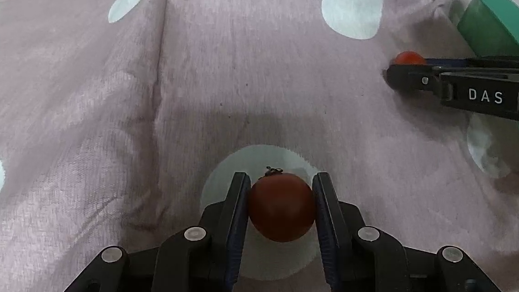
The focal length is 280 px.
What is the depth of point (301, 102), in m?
0.177
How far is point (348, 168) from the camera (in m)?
0.158
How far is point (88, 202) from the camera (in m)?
0.082
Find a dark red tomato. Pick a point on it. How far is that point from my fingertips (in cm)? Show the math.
Where the fingertips would meet: at (282, 180), depth ≈ 13.1 cm
Dark red tomato: at (280, 202), depth ≈ 10.2 cm
Forward = object depth - fingertip depth = 10.2 - 13.1 = -2.9 cm
Right of the fingertips ≈ 0.0 cm
Down from the fingertips ≈ 0.1 cm
Distance = √(forward² + right² + down²) = √((-2.9)² + 0.0² + 0.1²) = 2.9 cm
